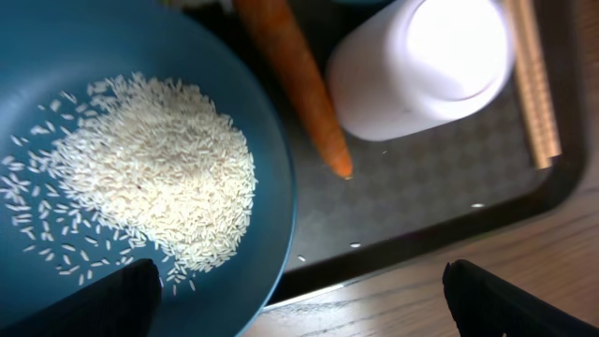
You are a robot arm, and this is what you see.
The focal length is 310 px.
**Is the black tray at (396, 237) sitting left or right of the fingertips? Tell me briefly.**
Confirmed: right.

**How far ahead of the fingertips is the black tray at (396, 237), measured along the gripper's pointing direction? Answer in a sentence.**
It's 10.3 cm.

**Aligning with the blue bowl at (76, 41). Lateral correction? Vertical correction? Reply in plain English.**
12.5 cm to the left and 6.2 cm up in the end effector's frame.

**If the hand keeps moving straight where it points, how far until the fingertips are level with the blue bowl at (76, 41)? Tell me briefly.**
11.1 cm or so.

